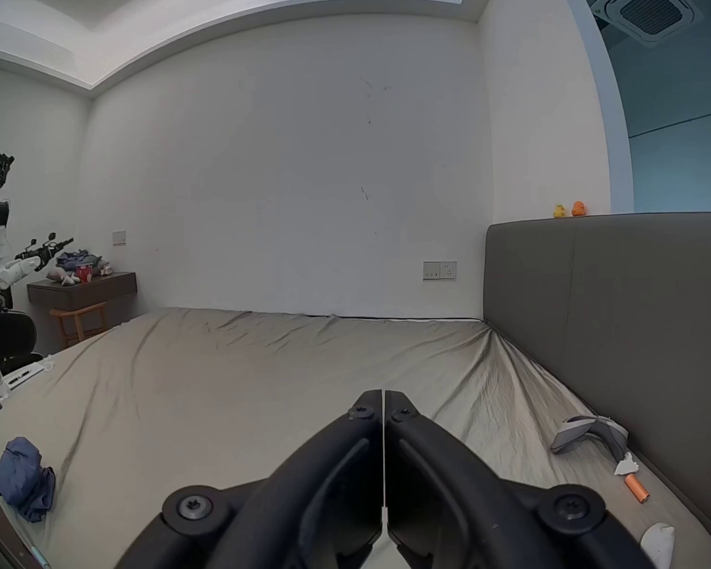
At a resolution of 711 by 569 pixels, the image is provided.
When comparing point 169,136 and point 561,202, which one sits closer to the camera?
point 561,202

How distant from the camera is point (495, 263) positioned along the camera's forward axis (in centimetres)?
115.3

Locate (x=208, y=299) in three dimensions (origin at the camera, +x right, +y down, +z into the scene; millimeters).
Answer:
(-901, 95, 1521)

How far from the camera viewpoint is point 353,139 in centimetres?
129.3

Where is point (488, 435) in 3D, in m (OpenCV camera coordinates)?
(0.287, 0.341, 0.499)

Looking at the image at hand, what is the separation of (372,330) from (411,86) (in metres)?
1.309

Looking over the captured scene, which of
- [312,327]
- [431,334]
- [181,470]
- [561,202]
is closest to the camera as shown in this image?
[181,470]

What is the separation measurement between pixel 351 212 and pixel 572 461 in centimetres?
132.5

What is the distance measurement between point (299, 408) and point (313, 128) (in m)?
1.321

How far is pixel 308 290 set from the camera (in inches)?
57.24

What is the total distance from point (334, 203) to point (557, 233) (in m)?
1.040

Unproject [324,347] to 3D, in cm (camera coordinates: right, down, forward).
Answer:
(-12.2, 24.5, 105.1)

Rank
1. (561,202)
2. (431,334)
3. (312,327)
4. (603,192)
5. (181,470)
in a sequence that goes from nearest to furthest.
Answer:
(181,470), (603,192), (561,202), (431,334), (312,327)

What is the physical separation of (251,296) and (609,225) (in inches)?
62.59

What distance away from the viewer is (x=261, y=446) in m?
0.505

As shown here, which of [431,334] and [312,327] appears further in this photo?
[312,327]

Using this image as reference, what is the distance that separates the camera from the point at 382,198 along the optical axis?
4.376ft

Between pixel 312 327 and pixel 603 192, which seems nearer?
pixel 603 192

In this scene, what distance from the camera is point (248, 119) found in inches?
51.69

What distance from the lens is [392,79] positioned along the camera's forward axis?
47.50 inches

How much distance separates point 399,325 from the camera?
1305 mm

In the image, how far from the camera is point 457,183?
1281mm

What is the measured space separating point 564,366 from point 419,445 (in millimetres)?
806
